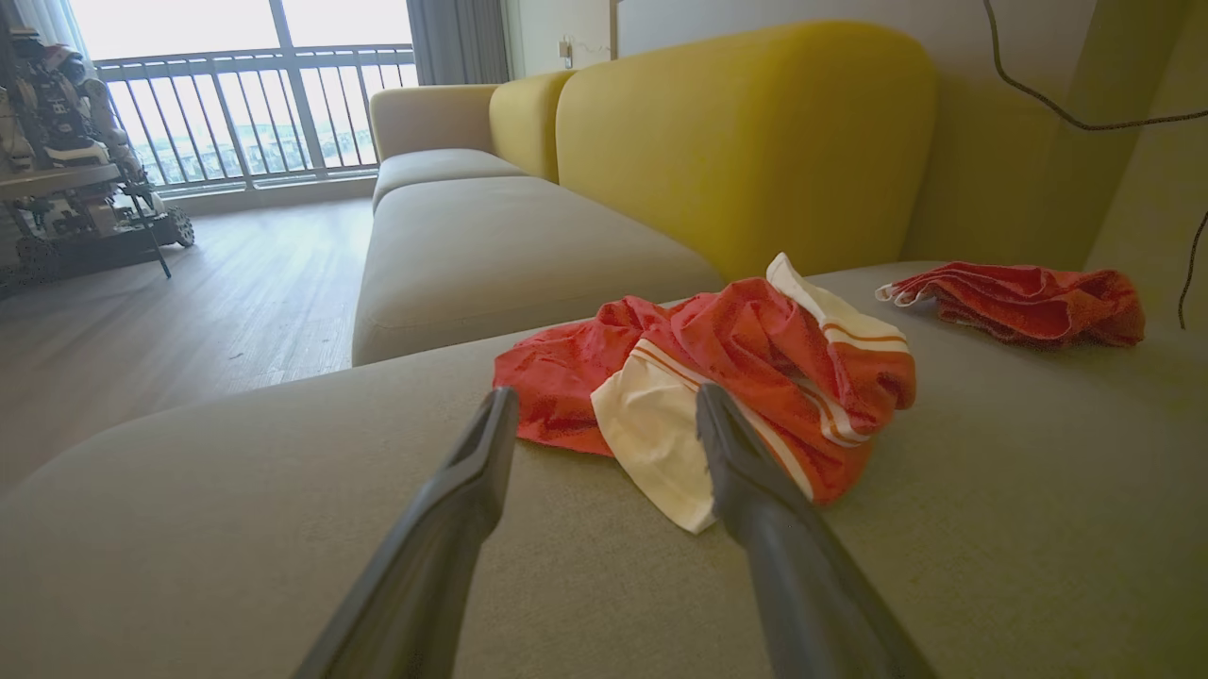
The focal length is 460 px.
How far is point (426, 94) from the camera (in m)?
2.468
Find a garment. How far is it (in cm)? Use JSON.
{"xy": [812, 364], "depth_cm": 25.2}
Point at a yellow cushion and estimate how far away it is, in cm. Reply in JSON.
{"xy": [744, 138], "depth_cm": 70.9}
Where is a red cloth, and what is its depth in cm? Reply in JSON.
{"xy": [1042, 307], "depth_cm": 35.7}
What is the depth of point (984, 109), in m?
0.638
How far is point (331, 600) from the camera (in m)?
0.211
